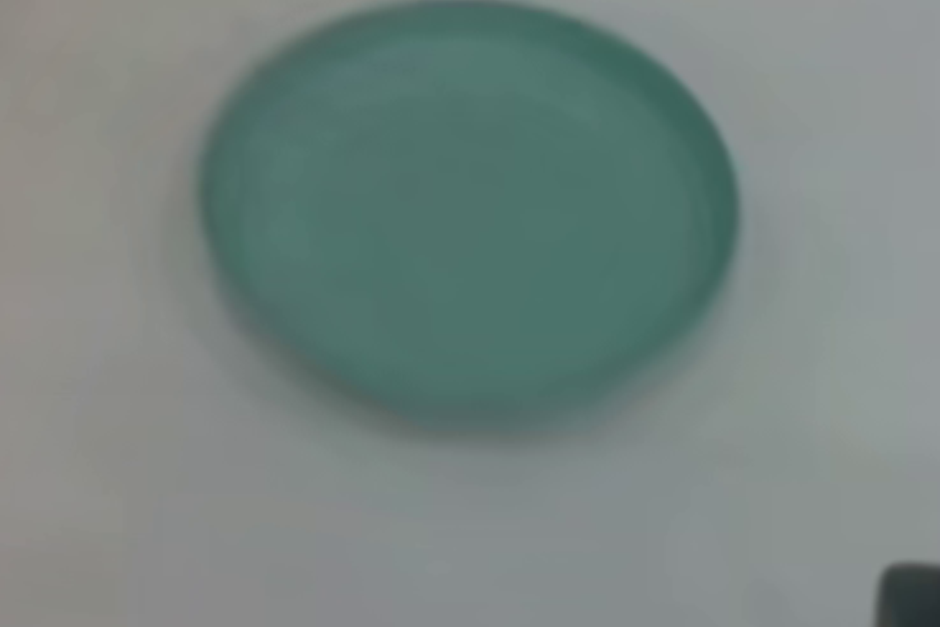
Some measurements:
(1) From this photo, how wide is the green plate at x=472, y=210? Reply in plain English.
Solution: Side to side, the width of the green plate at x=472, y=210 is about 0.206 meters.
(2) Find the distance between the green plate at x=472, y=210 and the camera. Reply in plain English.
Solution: The z-distance from the camera to the green plate at x=472, y=210 is 0.608 meters.
